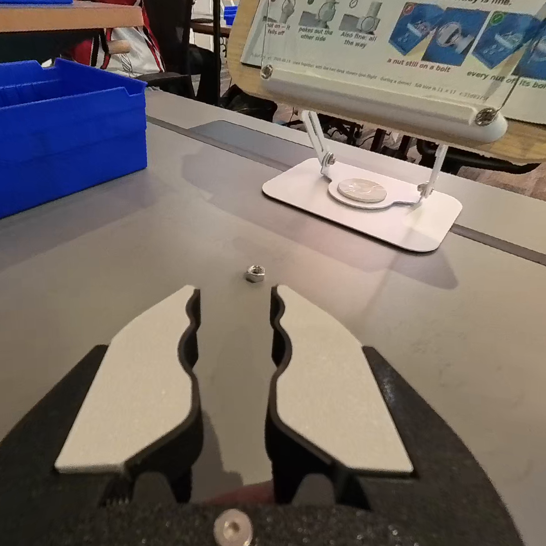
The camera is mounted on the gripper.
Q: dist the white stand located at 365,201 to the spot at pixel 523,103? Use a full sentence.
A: From the white stand located at 365,201 to the spot at pixel 523,103 it is 17.5 centimetres.
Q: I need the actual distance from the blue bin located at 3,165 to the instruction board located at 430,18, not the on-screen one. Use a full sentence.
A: From the blue bin located at 3,165 to the instruction board located at 430,18 it is 40.4 centimetres.
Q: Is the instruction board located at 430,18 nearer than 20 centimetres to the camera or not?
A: no
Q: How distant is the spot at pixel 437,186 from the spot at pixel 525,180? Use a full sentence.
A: The spot at pixel 525,180 and the spot at pixel 437,186 are 274.0 centimetres apart.
